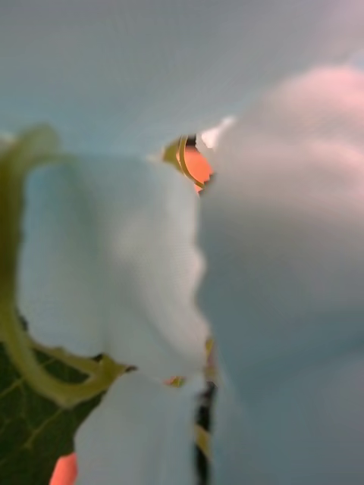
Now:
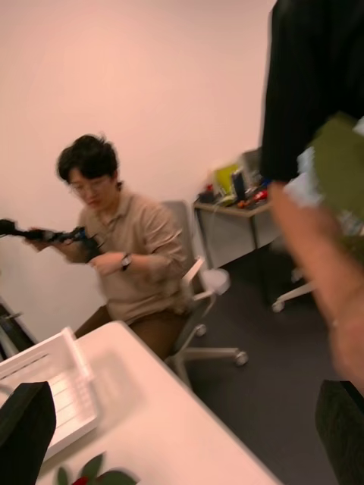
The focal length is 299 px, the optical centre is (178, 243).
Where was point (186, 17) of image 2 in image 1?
out of view
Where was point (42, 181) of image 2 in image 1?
out of view
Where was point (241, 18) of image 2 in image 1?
out of view
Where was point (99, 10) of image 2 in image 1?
out of view
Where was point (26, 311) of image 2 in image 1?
out of view
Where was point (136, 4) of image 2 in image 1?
out of view
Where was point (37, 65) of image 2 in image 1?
out of view
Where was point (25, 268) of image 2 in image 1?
out of view
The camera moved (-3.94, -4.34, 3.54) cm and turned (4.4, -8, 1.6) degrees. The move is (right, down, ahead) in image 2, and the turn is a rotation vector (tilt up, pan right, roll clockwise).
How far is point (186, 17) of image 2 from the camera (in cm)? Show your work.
Same point in image 1: out of view, so can't triangulate
Estimated depth ≈ 196.2 cm
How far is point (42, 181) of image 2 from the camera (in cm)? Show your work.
Same point in image 1: out of view, so can't triangulate
Estimated depth ≈ 182.7 cm
